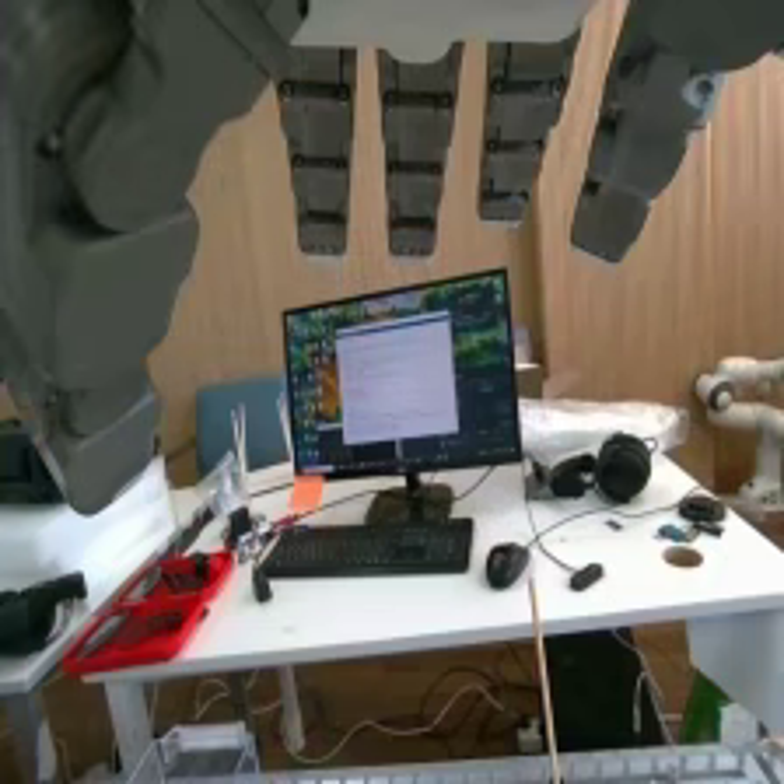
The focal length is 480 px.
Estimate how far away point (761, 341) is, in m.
2.53
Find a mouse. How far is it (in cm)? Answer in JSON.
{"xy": [505, 568], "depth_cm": 83.2}
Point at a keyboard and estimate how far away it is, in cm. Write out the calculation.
Pixel: (397, 547)
Edge pixels: (270, 555), (469, 545)
Size in the image = √((469 - 270)² + (555 - 545)²) = 199 px
Actual size ≈ 43.1 cm
Depth = focal length × actual size / size in the image = 480 × 43.1 / 199 = 104.0 cm
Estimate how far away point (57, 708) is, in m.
2.04
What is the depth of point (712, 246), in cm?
247.2
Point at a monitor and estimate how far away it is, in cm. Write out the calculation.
Pixel: (411, 383)
Edge pixels: (292, 408), (512, 388)
Size in the image = √((512 - 292)² + (408 - 388)²) = 221 px
Actual size ≈ 52.8 cm
Depth = focal length × actual size / size in the image = 480 × 52.8 / 221 = 114.7 cm
